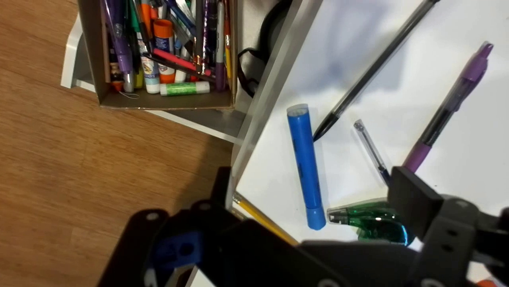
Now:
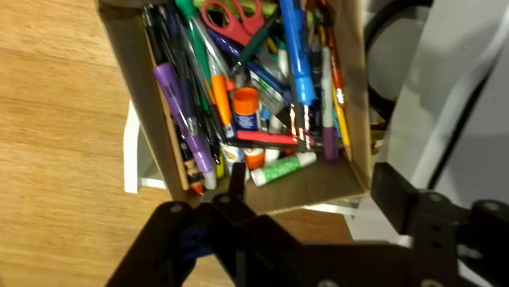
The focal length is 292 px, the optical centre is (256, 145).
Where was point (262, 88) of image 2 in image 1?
[178, 24]
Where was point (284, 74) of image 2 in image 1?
[193, 16]
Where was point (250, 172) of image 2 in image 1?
[159, 86]
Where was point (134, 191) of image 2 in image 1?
[68, 86]
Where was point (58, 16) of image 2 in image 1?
out of view
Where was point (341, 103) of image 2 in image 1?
[228, 45]
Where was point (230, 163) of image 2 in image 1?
[146, 75]
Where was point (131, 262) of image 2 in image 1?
on the gripper
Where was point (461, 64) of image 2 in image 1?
[289, 28]
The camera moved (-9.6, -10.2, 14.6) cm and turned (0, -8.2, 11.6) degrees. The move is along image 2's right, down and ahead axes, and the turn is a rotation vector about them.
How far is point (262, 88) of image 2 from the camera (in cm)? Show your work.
Match in image 1: (178, 24)
Lens distortion: small
Corrected for the turn = (178, 24) rotated by (0, 8.2, -11.6) degrees = (199, 41)
Disparity in x = 199 − 262 = -63 px
Pixels from centre = 199 − 256 = -57 px
Depth = (focal length × move right − pixels from centre × move ahead) / disparity = (292 × (-9.6) − (-57) × 14.6) / (-63) = (-2803.2 − (-832.2)) / (-63) = -1971 / (-63) = 31.3 cm
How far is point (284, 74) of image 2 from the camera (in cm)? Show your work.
Match in image 1: (193, 16)
Lens distortion: small
Corrected for the turn = (193, 16) rotated by (0, 8.2, -11.6) degrees = (212, 30)
Disparity in x = 212 − 284 = -72 px
Pixels from centre = 212 − 256 = -44 px
Depth = (focal length × move right − pixels from centre × move ahead) / disparity = (292 × (-9.6) − (-44) × 14.6) / (-72) = (-2803.2 − (-642.4)) / (-72) = -2160.8 / (-72) = 30.0 cm
